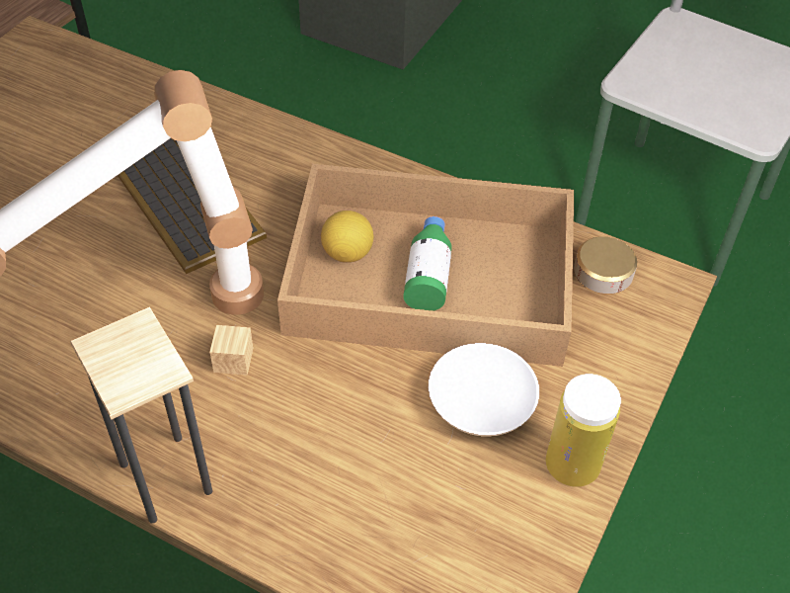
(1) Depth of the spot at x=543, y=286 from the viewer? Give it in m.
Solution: 1.46 metres
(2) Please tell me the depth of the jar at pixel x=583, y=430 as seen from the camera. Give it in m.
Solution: 1.16 metres
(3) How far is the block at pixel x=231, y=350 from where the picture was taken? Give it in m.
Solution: 1.33 metres
